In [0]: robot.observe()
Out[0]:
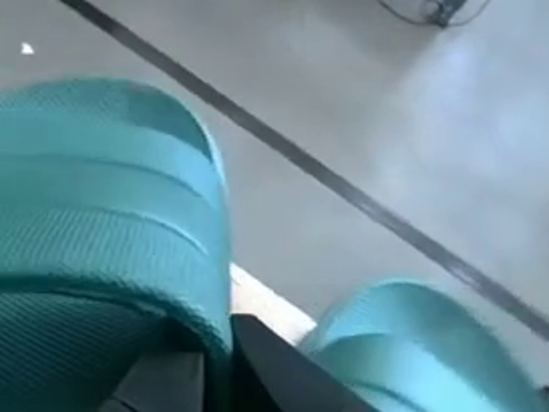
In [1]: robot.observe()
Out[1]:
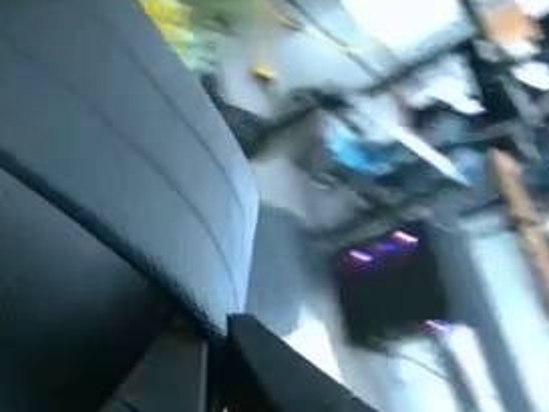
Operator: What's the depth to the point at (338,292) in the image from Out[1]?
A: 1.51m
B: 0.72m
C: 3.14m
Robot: C
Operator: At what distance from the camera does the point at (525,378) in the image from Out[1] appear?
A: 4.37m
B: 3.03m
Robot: B
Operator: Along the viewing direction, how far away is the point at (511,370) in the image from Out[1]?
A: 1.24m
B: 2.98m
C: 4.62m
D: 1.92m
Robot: B
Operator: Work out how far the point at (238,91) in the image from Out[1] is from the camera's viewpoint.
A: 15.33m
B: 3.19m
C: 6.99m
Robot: B
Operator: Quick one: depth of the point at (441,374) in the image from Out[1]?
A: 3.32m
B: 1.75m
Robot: A
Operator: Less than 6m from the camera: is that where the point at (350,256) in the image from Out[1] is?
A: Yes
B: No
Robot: A
